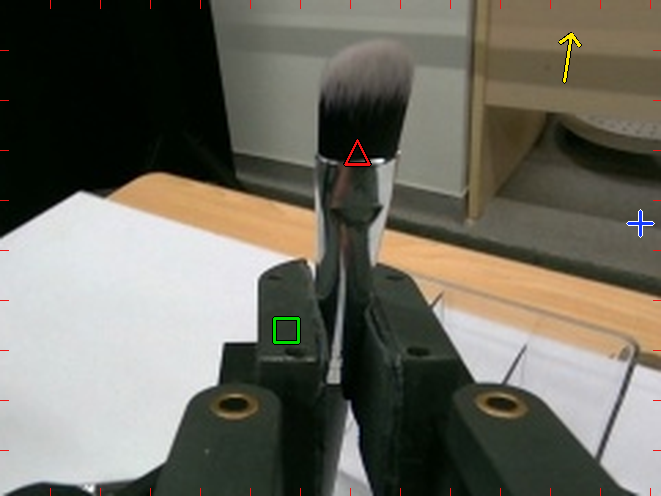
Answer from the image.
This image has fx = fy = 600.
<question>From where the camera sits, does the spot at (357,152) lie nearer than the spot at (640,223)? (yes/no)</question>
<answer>Yes.</answer>
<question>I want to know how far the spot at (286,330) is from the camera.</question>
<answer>About 0.08 m.</answer>
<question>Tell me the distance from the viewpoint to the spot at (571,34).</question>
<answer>About 1.30 m.</answer>
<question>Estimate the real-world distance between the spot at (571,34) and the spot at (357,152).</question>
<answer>About 1.38 m.</answer>
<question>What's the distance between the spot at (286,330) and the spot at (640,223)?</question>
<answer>About 1.69 m.</answer>
